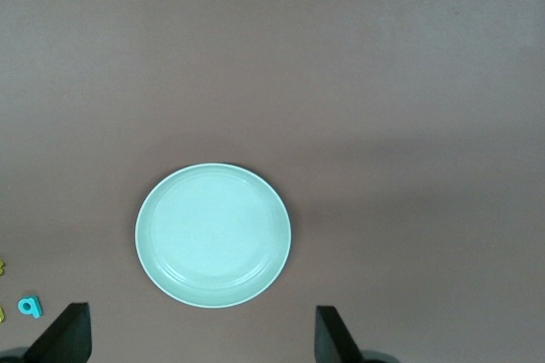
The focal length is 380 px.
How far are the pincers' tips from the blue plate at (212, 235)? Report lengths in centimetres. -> 35 centimetres, roughly.
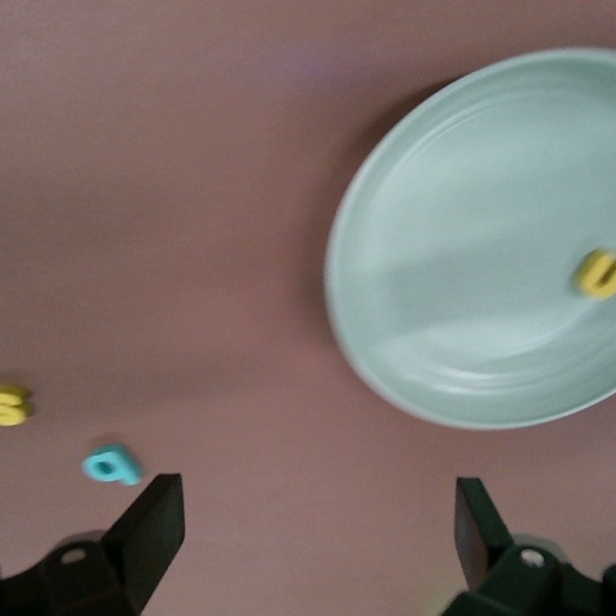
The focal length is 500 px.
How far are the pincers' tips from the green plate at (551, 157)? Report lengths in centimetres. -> 18 centimetres, roughly.
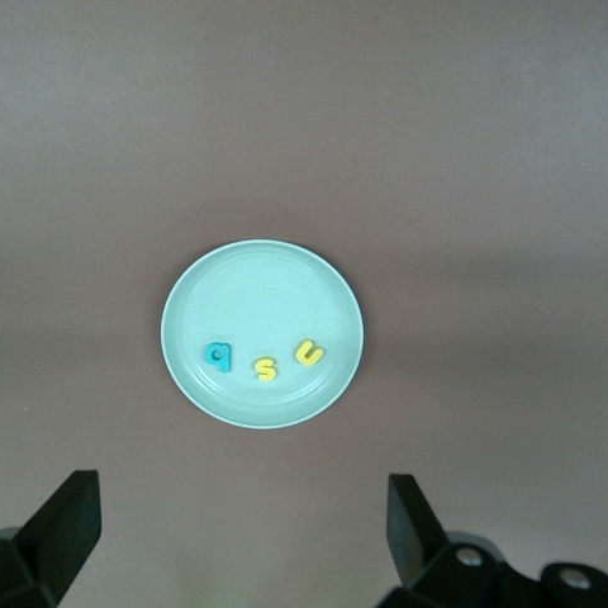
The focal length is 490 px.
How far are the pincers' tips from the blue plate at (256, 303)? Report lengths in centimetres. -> 34 centimetres, roughly.
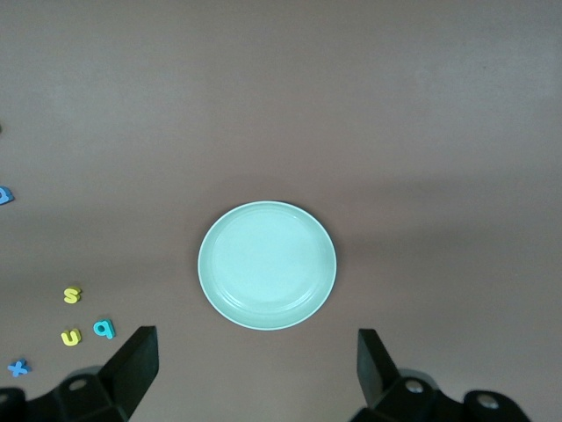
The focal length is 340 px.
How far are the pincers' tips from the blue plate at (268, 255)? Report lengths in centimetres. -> 34 centimetres, roughly.
